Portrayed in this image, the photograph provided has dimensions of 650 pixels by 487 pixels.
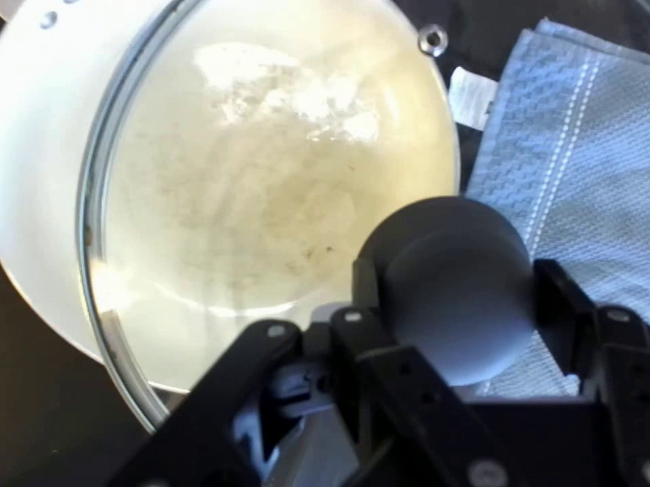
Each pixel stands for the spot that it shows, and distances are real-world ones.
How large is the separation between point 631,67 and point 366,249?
302 millimetres

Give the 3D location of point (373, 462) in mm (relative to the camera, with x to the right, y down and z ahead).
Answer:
(8, 37, 83)

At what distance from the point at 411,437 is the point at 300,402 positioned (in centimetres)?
4.4

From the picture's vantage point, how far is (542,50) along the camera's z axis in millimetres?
337

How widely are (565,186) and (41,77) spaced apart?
352 millimetres

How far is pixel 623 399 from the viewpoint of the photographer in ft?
0.277

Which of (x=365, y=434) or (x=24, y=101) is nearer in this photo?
(x=365, y=434)

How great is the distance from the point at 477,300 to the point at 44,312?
284 millimetres

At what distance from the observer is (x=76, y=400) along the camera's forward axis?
1.258ft

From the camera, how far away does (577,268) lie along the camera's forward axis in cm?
37.3

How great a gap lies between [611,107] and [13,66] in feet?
1.252

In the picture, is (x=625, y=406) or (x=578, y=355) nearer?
(x=625, y=406)

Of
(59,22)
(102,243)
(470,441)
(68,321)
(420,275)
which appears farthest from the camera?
(68,321)

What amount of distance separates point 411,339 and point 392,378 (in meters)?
0.059

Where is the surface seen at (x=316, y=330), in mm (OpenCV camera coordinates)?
(-2, 22, 128)

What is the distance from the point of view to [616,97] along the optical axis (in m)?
0.346

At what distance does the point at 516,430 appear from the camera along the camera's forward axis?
87 millimetres

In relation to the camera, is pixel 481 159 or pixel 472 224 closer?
pixel 472 224

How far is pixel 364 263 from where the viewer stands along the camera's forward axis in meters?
0.158

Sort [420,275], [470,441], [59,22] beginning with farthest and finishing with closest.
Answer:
[59,22] → [420,275] → [470,441]

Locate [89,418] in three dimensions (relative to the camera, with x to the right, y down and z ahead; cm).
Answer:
(-17.5, 13.1, 38.7)

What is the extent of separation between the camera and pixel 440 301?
150mm

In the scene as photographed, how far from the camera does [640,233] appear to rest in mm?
370
